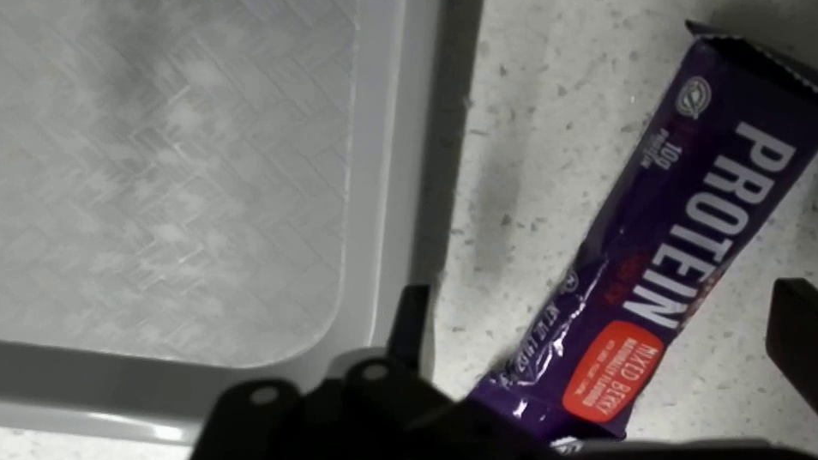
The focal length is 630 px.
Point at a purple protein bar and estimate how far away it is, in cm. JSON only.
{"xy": [754, 108], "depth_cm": 14.4}
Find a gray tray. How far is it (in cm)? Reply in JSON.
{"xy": [183, 76], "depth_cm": 15.8}
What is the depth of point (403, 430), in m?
0.096
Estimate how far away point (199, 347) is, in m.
0.195
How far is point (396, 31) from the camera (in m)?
0.141
